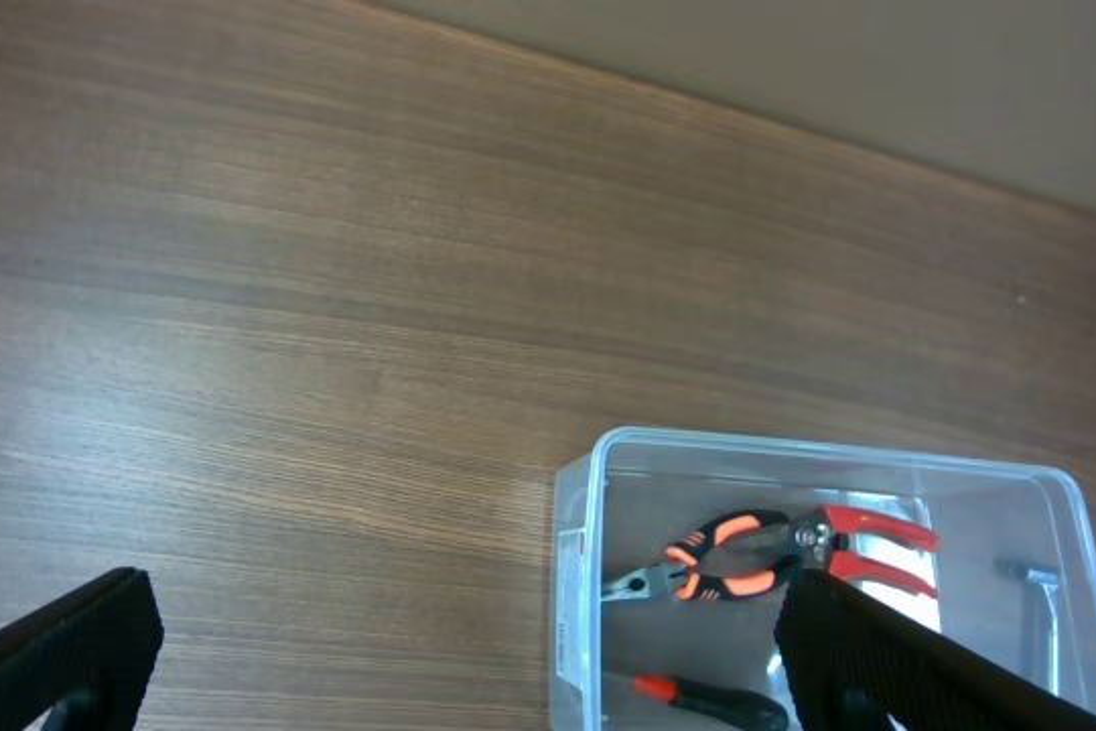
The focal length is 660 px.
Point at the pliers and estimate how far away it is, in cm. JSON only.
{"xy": [804, 541], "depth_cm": 43.6}
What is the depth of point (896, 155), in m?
0.562
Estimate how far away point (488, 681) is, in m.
0.393
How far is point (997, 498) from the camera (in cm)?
44.7
